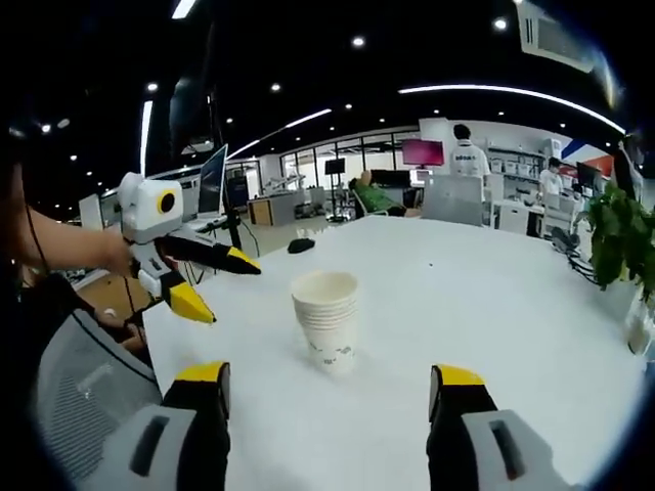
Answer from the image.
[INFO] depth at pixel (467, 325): 29.2 centimetres.
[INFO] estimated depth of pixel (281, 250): 75.5 centimetres.
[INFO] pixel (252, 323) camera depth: 36.4 centimetres.
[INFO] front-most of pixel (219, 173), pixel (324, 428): Pixel (324, 428).
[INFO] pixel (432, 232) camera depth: 81.5 centimetres.
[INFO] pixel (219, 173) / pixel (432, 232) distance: 83.7 centimetres.
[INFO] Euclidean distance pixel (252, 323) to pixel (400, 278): 33.1 centimetres.
